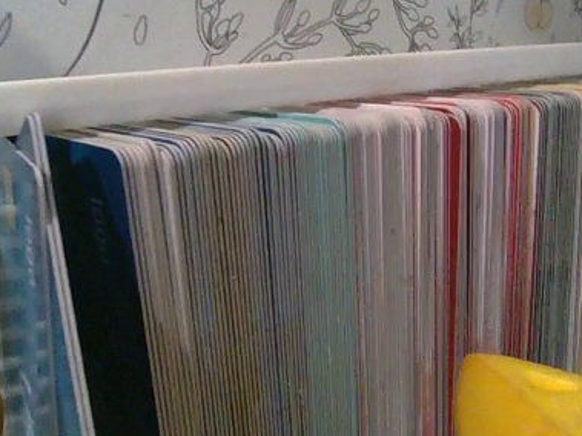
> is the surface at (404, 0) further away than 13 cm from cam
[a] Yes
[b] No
a
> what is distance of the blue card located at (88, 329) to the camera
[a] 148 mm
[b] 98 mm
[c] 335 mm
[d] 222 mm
b
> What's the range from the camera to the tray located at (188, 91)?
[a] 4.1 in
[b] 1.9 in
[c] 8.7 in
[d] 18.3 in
a
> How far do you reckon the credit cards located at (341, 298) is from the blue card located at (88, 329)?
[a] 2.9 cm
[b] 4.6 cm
b
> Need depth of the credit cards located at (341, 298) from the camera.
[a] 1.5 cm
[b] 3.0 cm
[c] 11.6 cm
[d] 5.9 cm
c
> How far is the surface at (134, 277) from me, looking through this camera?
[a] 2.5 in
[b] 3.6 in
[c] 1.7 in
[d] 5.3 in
b
